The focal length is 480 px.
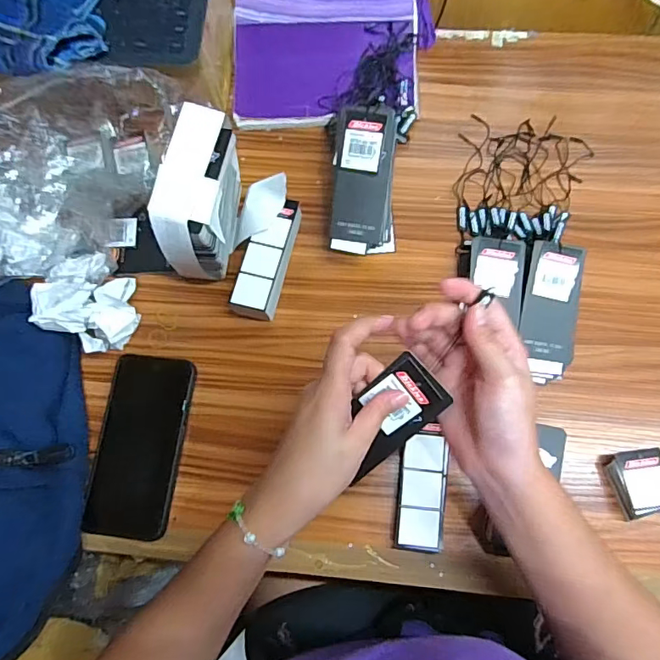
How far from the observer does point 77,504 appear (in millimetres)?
426

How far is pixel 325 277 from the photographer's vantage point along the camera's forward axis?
51.2 cm

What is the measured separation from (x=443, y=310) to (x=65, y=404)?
0.368 m

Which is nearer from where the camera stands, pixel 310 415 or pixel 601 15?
pixel 310 415

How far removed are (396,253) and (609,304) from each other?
0.221 m

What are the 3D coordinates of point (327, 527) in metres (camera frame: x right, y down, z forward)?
(-0.002, 0.185, 0.426)

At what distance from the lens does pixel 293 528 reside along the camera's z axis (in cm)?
29.4

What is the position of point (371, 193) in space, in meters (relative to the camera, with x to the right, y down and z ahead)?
(0.042, -0.125, 0.469)

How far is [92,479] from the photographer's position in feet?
1.479

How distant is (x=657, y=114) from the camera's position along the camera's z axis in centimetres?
53.9

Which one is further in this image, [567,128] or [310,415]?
[567,128]

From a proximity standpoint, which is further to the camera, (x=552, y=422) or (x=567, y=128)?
(x=567, y=128)

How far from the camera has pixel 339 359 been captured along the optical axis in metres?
0.302

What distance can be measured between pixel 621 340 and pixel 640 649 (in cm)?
28.2

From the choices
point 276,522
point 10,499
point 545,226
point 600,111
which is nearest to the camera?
point 276,522

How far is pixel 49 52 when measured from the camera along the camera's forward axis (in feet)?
1.390

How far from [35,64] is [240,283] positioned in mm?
232

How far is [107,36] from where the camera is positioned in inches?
18.97

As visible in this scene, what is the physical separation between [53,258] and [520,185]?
0.481m

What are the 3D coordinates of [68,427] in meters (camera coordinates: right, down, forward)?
(-0.246, 0.096, 0.456)

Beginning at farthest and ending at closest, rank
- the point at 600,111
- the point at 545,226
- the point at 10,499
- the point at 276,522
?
1. the point at 600,111
2. the point at 545,226
3. the point at 10,499
4. the point at 276,522

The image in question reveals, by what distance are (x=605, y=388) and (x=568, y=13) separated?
438mm

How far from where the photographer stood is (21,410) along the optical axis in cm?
43.2
